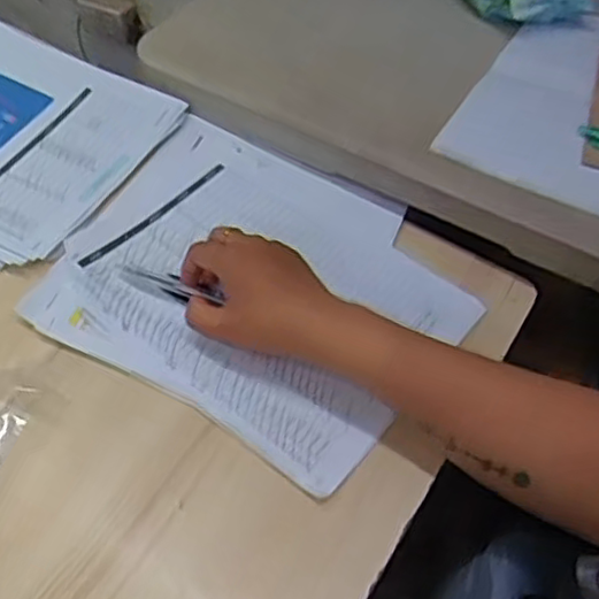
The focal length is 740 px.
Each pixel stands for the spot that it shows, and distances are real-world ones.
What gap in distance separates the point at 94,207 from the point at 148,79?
0.172 meters

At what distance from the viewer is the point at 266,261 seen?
20.31 inches

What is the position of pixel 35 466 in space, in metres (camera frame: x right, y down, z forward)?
(-0.173, 0.109, 0.469)

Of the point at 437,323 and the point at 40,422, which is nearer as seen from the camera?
the point at 40,422

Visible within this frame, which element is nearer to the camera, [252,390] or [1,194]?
[252,390]

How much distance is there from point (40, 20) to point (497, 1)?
47.38 inches

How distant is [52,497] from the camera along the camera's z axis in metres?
0.462

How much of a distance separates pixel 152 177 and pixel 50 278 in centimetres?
13.6

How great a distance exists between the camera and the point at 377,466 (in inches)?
19.90

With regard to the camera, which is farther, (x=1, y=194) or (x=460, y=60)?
(x=460, y=60)

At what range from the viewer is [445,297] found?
600 mm

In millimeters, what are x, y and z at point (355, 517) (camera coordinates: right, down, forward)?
(36, 141, 479)

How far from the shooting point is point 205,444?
0.497 metres

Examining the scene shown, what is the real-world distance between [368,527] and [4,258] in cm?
33.8

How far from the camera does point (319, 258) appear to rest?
607 millimetres

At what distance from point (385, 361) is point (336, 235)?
0.173 metres

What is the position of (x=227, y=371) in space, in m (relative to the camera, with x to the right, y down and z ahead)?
(-0.052, 0.052, 0.532)

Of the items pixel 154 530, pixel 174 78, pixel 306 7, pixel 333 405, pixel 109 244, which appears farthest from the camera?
pixel 306 7

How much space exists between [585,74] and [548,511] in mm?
448

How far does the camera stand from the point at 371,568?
0.463 meters

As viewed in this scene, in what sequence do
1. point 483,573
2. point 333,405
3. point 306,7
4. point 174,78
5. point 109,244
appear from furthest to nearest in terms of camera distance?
1. point 483,573
2. point 306,7
3. point 174,78
4. point 109,244
5. point 333,405

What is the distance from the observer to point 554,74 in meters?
0.722

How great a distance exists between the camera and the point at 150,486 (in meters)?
0.478
